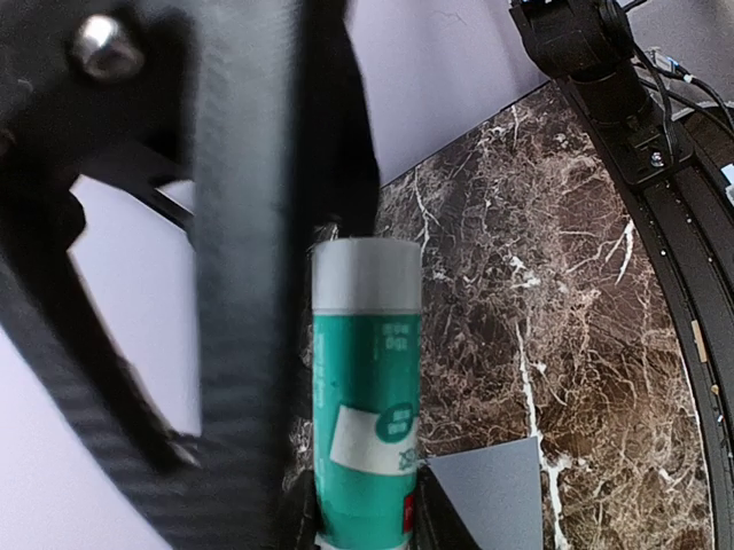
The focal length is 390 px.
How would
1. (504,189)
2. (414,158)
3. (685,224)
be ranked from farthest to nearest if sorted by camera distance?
(414,158) → (504,189) → (685,224)

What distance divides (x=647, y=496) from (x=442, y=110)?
550mm

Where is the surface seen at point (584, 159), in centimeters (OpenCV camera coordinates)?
(21.7, -11.2, 32.3)

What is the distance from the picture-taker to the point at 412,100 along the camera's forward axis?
549 millimetres

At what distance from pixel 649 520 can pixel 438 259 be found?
0.318 metres

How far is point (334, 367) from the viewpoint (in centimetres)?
7.3

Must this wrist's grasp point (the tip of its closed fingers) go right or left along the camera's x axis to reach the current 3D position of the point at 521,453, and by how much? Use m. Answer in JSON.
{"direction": "right", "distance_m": 0.110}

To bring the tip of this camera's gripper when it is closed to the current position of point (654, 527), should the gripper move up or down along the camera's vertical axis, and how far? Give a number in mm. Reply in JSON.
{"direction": "down", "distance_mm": 85}

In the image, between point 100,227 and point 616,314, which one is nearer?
point 616,314

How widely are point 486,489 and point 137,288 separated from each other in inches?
27.64

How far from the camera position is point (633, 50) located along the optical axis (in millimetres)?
218

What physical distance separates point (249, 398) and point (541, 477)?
0.252 metres

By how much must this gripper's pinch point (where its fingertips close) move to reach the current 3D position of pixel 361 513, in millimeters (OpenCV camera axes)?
(-2, -7, -23)

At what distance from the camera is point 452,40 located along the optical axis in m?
0.466

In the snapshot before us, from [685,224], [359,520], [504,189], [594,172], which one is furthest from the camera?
[504,189]

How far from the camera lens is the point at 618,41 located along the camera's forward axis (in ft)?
0.704

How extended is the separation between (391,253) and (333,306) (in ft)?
0.048

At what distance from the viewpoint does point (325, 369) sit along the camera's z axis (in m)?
0.074

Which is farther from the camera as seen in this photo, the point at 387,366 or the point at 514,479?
the point at 514,479

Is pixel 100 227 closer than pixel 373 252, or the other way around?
pixel 373 252

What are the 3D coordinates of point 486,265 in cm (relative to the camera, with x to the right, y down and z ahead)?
(12.1, -1.1, 35.7)

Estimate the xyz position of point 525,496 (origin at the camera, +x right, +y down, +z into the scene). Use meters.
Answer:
(0.110, 0.144, 0.214)

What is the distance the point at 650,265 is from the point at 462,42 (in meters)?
0.400

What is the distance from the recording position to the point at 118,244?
2.267 feet

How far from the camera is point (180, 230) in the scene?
2.672 feet

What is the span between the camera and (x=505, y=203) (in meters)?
0.380

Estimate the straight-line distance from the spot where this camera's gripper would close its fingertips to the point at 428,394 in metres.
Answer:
0.247
